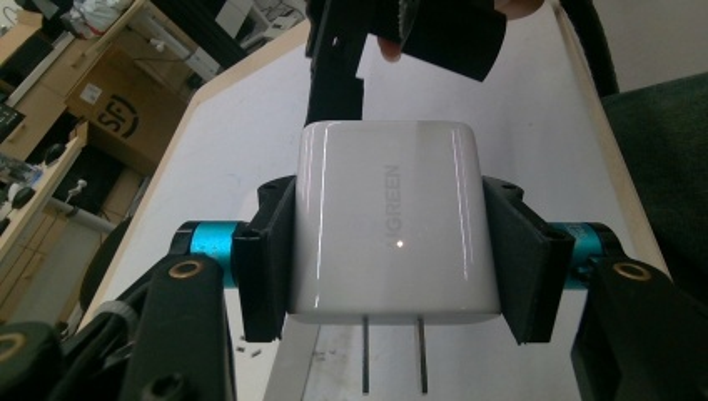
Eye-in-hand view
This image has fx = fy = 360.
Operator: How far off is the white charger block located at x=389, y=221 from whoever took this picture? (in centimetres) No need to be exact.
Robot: Approx. 9 centimetres
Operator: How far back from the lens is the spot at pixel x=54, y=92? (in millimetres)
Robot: Approx. 2216 millimetres
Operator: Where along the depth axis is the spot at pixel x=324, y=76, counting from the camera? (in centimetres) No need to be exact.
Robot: Approx. 15 centimetres
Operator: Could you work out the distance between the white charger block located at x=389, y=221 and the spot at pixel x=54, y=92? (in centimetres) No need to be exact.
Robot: Approx. 290 centimetres
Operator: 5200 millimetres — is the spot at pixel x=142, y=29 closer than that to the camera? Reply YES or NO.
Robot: YES
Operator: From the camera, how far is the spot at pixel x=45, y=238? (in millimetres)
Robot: Approx. 1779 millimetres
